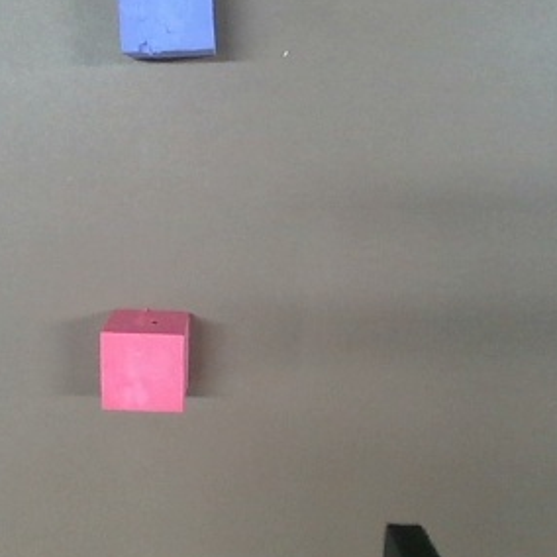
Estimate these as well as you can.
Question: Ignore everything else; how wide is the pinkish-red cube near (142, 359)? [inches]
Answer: Approximately 2.5 inches.

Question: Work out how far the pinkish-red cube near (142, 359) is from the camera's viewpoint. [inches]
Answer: Approximately 21.4 inches.

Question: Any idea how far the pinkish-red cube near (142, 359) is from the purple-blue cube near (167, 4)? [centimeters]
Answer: Approximately 24.2 centimeters.

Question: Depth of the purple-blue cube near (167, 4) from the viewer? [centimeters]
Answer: Approximately 48.9 centimeters.

